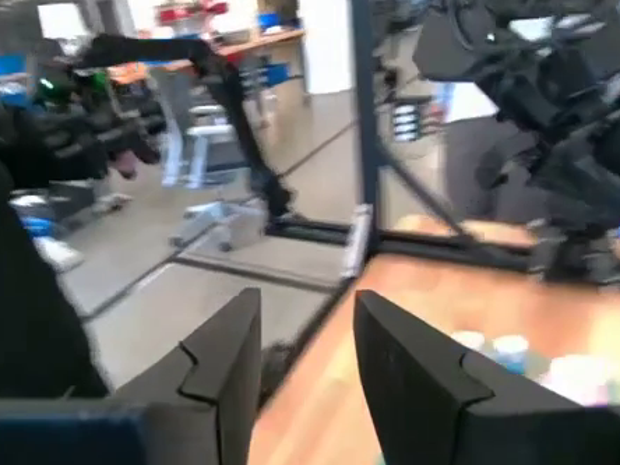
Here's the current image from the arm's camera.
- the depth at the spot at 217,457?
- Its depth is about 6.0 cm.
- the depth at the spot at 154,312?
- Its depth is about 227.6 cm.
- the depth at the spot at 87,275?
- Its depth is about 264.7 cm.
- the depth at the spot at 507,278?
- Its depth is about 85.0 cm.
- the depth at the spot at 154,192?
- Its depth is about 379.5 cm.
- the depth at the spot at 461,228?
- Its depth is about 88.4 cm.
